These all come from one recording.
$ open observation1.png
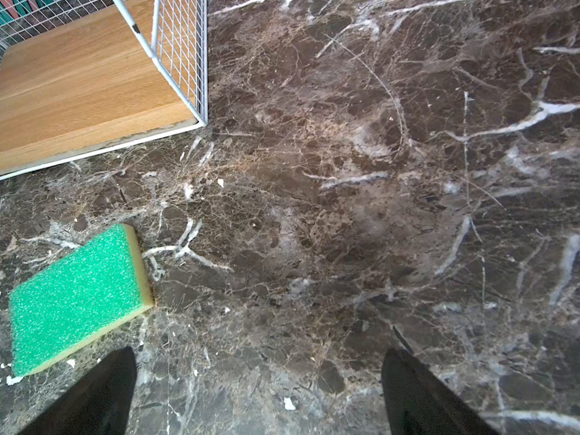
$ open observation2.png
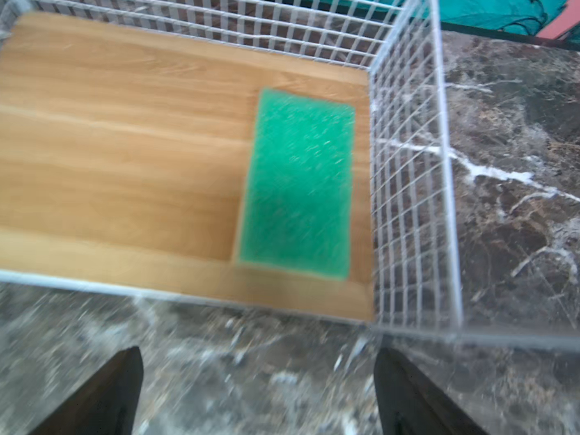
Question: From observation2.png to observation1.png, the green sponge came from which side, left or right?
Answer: right

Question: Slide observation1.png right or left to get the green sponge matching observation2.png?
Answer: right

